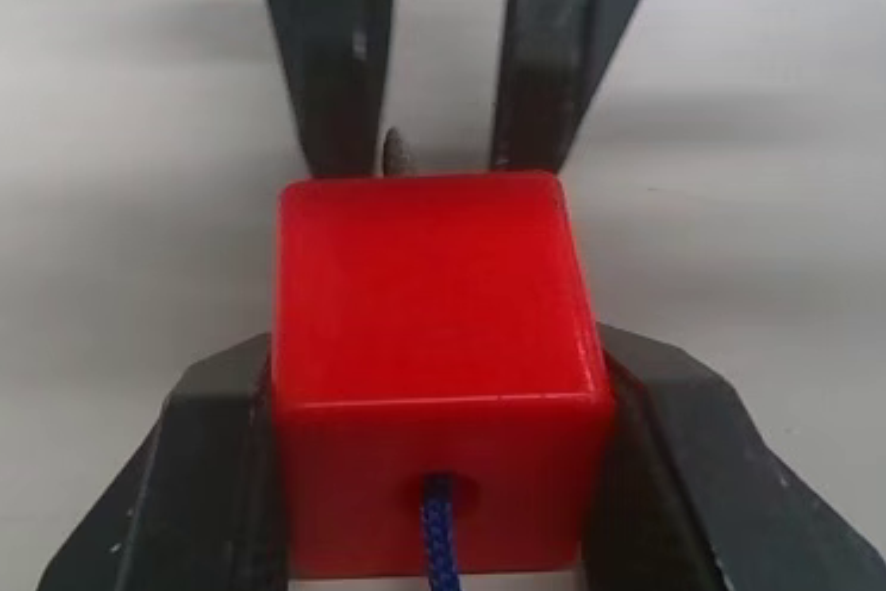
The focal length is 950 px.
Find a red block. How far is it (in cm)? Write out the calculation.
Pixel: (434, 332)
Edges: (273, 382), (604, 367)
Size in the image = √((604 - 273)² + (382 - 367)²) = 331 px
Physical size ≈ 2.8 cm
Depth = focal length · physical size / size in the image = 950 · 2.8 / 331 = 8.0 cm
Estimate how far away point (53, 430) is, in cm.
11.0
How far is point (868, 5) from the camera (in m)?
0.16
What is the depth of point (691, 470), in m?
0.07
